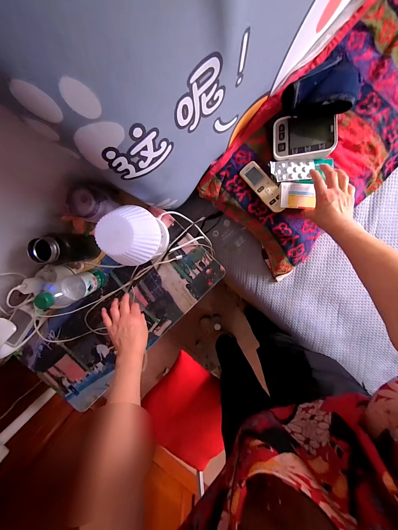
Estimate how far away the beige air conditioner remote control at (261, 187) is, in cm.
56.5
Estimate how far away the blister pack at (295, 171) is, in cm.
54.3
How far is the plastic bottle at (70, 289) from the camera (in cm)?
52.8
